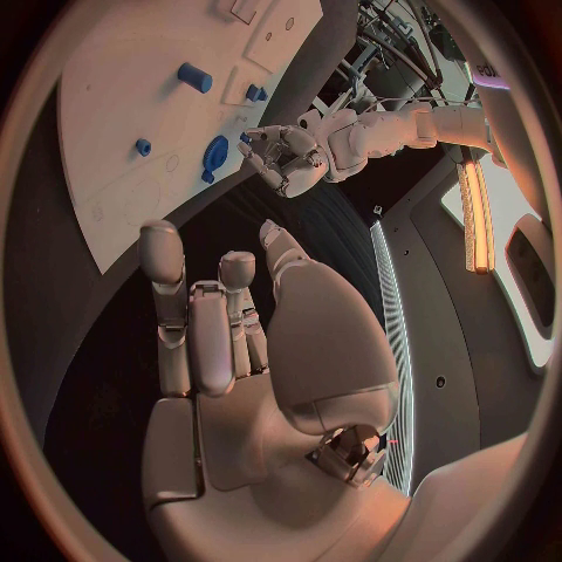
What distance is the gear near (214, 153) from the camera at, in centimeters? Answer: 24.1 cm
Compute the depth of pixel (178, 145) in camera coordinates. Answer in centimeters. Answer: 16.7 cm
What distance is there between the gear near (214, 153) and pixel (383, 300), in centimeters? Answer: 253.8 cm
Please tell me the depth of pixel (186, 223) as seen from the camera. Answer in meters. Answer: 0.356 m
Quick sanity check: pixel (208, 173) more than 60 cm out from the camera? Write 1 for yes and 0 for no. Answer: 0
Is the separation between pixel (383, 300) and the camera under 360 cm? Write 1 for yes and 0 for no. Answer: 1
